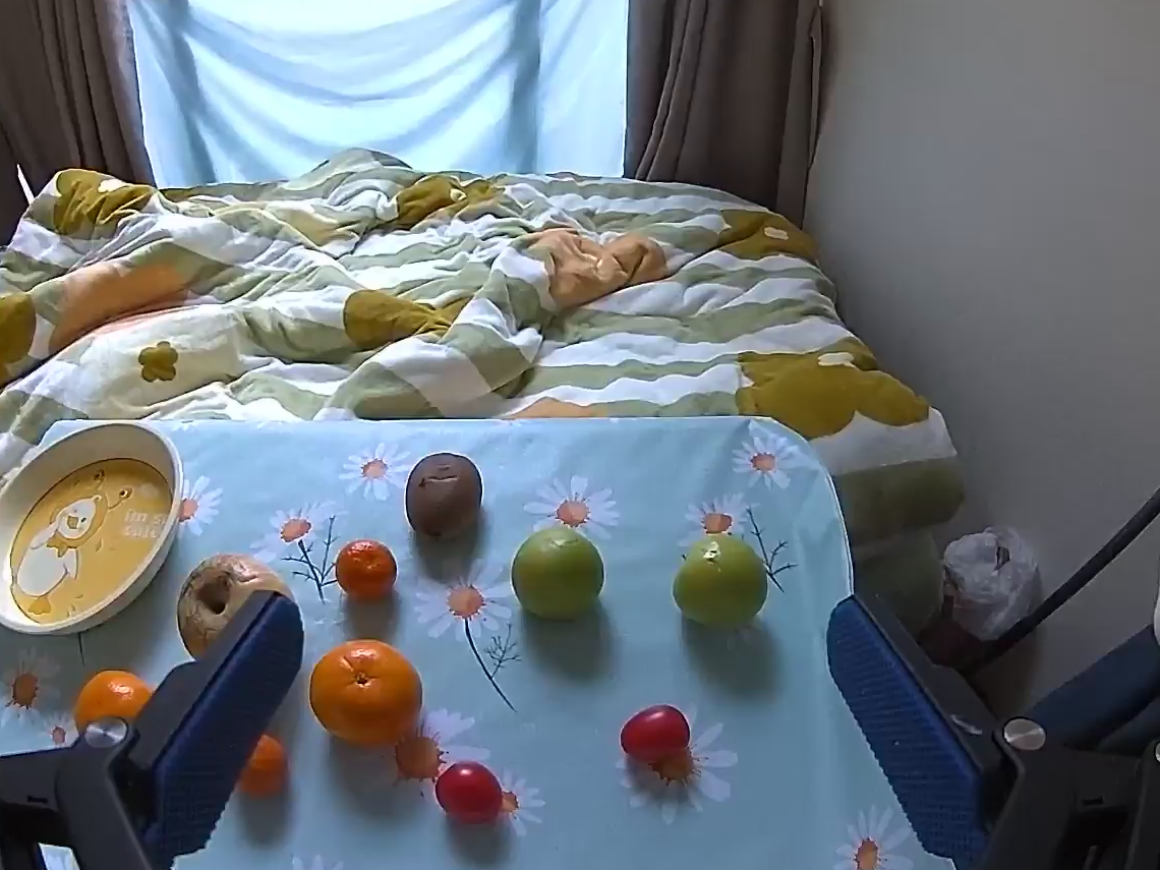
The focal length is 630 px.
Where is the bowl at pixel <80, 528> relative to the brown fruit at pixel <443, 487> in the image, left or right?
left
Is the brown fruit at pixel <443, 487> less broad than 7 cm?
Yes
